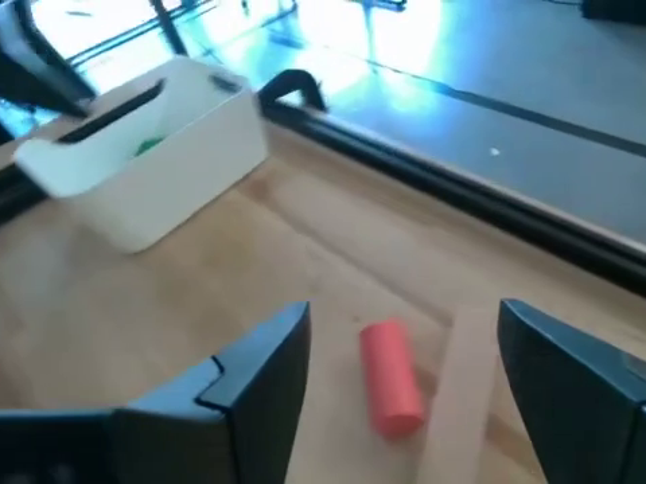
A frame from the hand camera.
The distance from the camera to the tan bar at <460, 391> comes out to 26.5 centimetres.
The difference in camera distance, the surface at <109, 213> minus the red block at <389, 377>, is 12.8 centimetres.
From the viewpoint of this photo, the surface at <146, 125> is 50.6 centimetres away.
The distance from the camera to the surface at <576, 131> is 165.8 centimetres.
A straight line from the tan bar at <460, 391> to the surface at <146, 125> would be 43.1 centimetres long.
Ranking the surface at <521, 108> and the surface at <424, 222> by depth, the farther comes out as the surface at <521, 108>.
